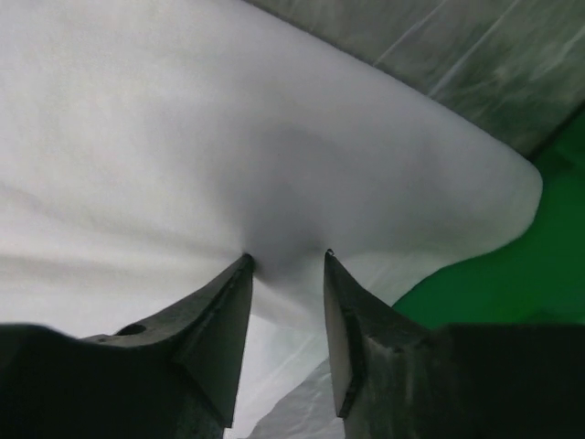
The spot at pixel 79,140 and the spot at pixel 559,101: which is further from the camera? Answer in a sentence.
In this photo, of the spot at pixel 79,140 and the spot at pixel 559,101, the more distant one is the spot at pixel 559,101.
From where this photo was taken, how far away is the spot at pixel 447,141? A rough figure will do. Answer in a sentence.
The estimated depth of the spot at pixel 447,141 from the camera is 12 cm.
Guess how far the spot at pixel 516,16 is from the lens. A rough figure will do. Answer in a sentence.
The distance from the camera to the spot at pixel 516,16 is 10 cm.
How far is the spot at pixel 290,301 from where the picture was taken? A rough figure will do. Answer in a sentence.
The camera sees the spot at pixel 290,301 at a depth of 17 cm.
Along the viewing direction, how far away is the spot at pixel 299,345? A rough figure will do. Answer in a sentence.
The range from the camera to the spot at pixel 299,345 is 20 cm.
Give the depth of the spot at pixel 193,224 relative to the camera. A rough figure will do. Answer in a sentence.
The distance between the lens and the spot at pixel 193,224 is 13 cm.
